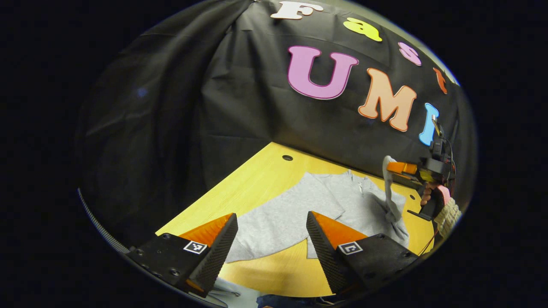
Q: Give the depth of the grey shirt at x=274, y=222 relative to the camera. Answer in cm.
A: Approx. 31.5 centimetres.
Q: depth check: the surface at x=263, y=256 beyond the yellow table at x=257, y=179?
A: No.
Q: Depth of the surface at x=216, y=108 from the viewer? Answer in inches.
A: Approx. 24.6 inches.
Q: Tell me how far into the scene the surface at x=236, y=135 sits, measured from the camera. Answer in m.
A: Approx. 0.721 metres.
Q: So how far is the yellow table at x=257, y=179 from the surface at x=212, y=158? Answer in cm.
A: Approx. 44.1 centimetres.
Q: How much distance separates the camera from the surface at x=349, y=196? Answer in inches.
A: Approx. 18.6 inches.
